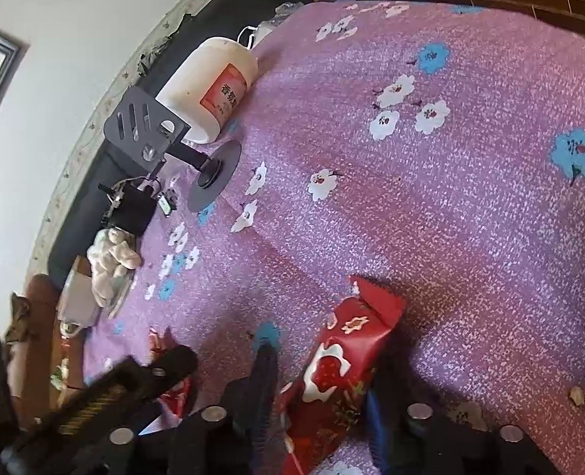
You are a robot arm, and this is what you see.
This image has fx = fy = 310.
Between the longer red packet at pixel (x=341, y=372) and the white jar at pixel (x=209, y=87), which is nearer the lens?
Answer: longer red packet
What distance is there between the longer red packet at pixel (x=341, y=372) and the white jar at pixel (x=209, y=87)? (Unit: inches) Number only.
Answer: 11.1
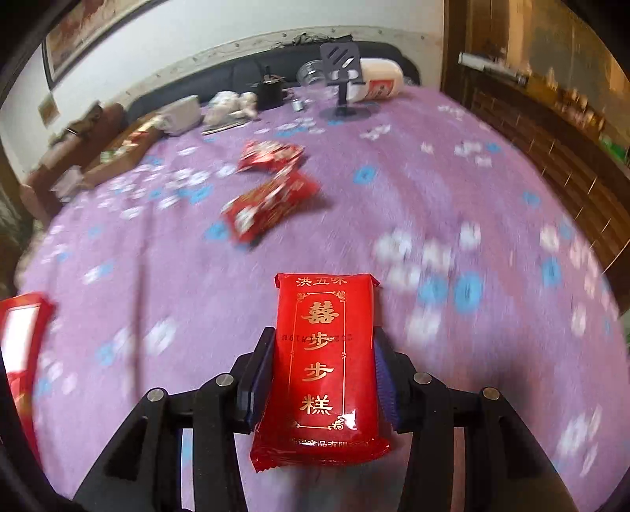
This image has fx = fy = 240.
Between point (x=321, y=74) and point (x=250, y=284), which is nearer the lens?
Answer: point (x=250, y=284)
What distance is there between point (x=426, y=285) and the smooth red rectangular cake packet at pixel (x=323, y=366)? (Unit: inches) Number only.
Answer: 3.2
